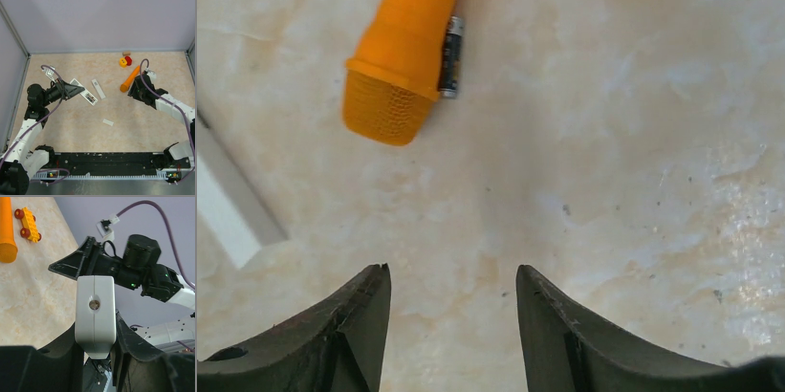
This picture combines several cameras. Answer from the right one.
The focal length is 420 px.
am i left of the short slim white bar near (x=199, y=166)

No.

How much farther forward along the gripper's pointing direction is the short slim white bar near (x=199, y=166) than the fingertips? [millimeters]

118 mm.

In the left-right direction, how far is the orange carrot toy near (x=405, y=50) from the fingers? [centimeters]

2.3 cm left.

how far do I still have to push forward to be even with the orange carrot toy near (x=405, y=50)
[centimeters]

10.8 cm.

